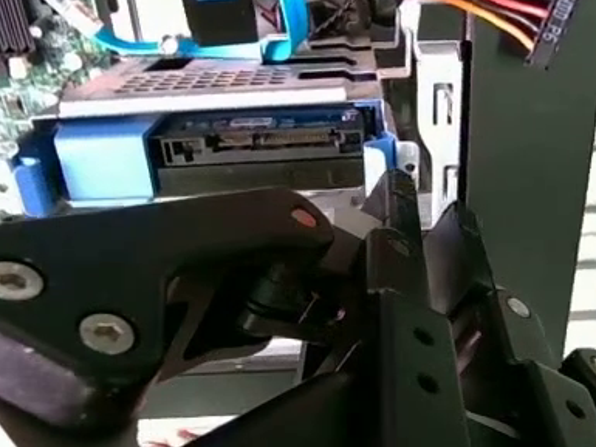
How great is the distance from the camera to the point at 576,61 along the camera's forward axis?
0.155 metres

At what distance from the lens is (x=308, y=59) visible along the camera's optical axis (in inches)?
9.64

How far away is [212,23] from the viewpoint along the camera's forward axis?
13.0 cm

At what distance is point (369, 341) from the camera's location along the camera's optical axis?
9.3cm

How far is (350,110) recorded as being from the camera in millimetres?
192

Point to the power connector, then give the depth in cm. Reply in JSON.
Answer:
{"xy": [556, 16], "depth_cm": 13.7}

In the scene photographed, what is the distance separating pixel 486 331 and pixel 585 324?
1.061 ft

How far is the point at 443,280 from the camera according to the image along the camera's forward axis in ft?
0.447

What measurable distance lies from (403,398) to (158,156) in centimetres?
13.8

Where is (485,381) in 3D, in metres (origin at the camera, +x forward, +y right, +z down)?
(0.106, 0.034, 0.028)

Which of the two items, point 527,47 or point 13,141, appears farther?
point 13,141

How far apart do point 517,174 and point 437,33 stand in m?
0.045

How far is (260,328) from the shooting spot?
0.360 ft

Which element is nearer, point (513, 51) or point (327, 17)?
point (513, 51)

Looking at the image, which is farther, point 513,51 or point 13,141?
point 13,141

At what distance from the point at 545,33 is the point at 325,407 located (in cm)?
10.4

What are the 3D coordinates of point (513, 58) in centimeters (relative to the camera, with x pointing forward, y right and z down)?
(15.6, 5.6, -4.3)

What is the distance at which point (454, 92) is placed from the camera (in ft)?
0.541
